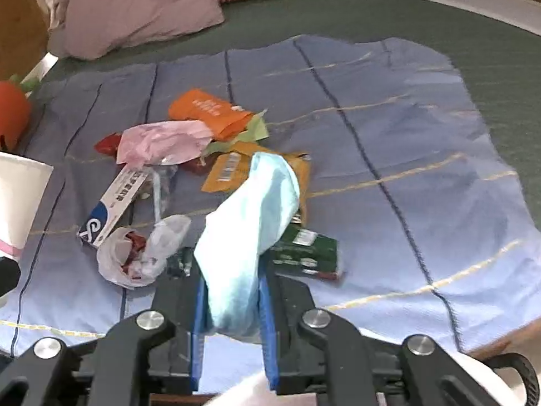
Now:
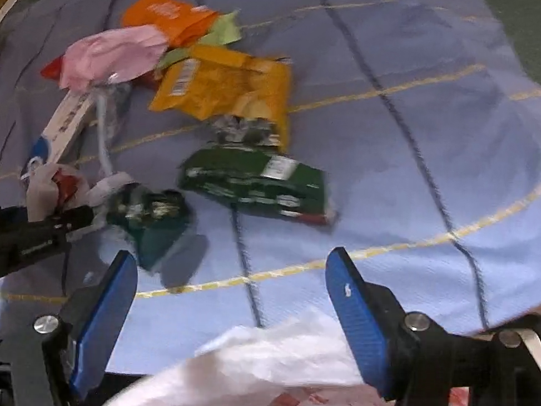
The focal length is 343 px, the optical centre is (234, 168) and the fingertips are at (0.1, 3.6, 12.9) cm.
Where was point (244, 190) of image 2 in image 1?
[276, 254]
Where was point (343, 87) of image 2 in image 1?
[350, 178]
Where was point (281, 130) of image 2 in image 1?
[302, 211]
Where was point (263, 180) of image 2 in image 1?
[290, 246]
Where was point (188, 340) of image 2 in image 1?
[236, 369]
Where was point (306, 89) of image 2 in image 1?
[322, 179]
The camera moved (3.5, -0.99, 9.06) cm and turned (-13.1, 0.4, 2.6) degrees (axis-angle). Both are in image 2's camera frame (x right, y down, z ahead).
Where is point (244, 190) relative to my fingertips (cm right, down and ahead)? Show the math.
Match in image 1: (276, 254)
Lens distortion: too large to triangulate
Estimated depth ≈ 25.8 cm
Right of the camera = (x - centre x) · depth / focal length = (244 - 234) · 25.8 / 343 = 0.8 cm
Down from the camera = (y - centre y) · depth / focal length = (190 - 168) · 25.8 / 343 = 1.7 cm
Offset = (right, down, depth) - fingertips = (0.8, 1.7, 25.8) - (0.1, 3.6, 12.9) = (0.7, -1.9, 12.9) cm
Between the fingers? no
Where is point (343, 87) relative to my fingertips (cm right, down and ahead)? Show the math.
Match in image 1: (350, 178)
Lens distortion: small
Without the rotation = (350, 178) rotated by (13.1, -0.4, -2.6) degrees = (348, 93)
Disparity in y = 93 - 87 = 6 px, too small to triangulate
Estimated depth ≈ 32.4 cm
Right of the camera ≈ 10.8 cm
Down from the camera ≈ -8.0 cm
Offset = (right, down, depth) - fingertips = (10.8, -8.0, 32.4) - (0.1, 3.6, 12.9) = (10.7, -11.6, 19.5) cm
Between the fingers? no
